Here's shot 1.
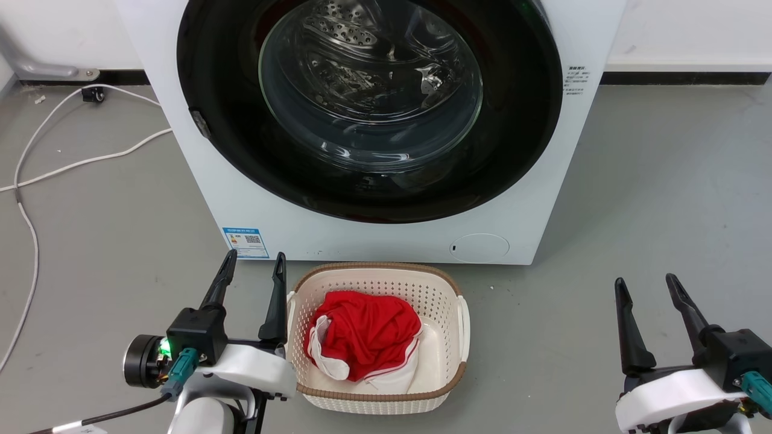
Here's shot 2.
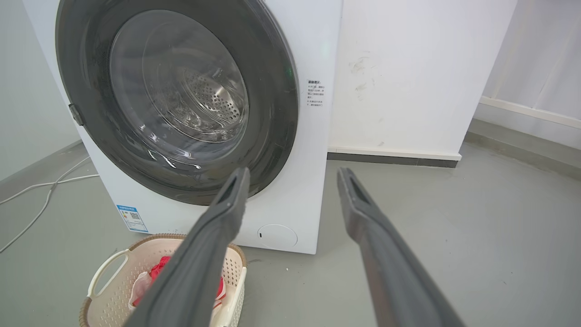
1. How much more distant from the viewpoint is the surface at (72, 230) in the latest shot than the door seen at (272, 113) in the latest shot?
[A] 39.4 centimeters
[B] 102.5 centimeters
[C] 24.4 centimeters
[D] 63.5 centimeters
A
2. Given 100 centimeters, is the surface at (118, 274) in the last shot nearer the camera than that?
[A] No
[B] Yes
B
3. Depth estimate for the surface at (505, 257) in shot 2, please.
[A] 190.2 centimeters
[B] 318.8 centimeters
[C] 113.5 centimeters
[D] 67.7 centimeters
D
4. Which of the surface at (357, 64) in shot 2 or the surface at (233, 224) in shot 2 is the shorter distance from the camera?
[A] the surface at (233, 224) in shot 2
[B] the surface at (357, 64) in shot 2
A
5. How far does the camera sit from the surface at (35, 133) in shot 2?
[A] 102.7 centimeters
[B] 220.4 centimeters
A
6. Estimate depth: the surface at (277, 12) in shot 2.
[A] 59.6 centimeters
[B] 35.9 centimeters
B
